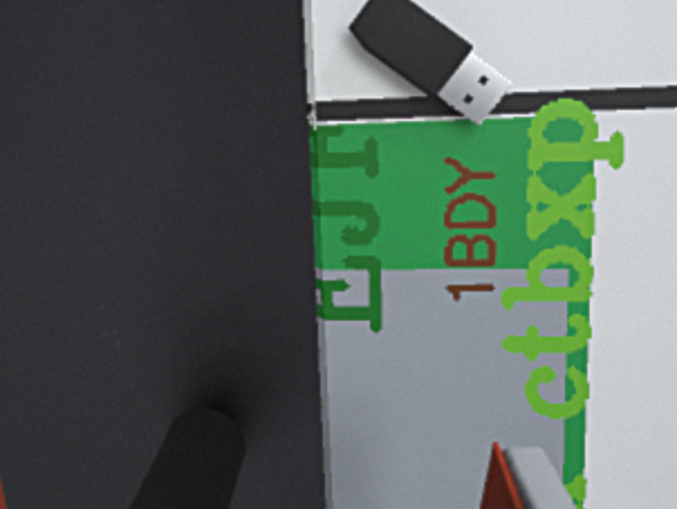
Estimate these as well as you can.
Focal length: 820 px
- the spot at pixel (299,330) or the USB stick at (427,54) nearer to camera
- the USB stick at (427,54)
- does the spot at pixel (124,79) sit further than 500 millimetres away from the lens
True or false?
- true
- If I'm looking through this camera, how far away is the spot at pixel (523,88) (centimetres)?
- 19.3 centimetres
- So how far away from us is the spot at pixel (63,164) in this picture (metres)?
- 0.828 metres
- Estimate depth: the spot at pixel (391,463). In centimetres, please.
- 22.4 centimetres
